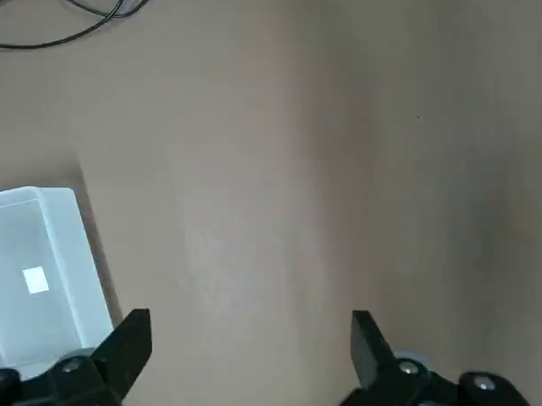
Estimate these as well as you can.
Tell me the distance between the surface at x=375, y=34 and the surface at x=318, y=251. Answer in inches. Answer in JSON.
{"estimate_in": 14.6}
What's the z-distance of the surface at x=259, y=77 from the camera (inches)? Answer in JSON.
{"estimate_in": 22.2}
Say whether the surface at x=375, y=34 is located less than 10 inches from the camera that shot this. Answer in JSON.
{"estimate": false}
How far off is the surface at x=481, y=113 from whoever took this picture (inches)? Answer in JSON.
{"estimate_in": 22.1}
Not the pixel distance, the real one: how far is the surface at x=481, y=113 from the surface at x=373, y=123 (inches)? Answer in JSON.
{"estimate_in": 7.0}
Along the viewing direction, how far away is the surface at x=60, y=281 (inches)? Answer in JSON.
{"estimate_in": 23.9}
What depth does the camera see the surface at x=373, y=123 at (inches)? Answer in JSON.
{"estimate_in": 22.3}
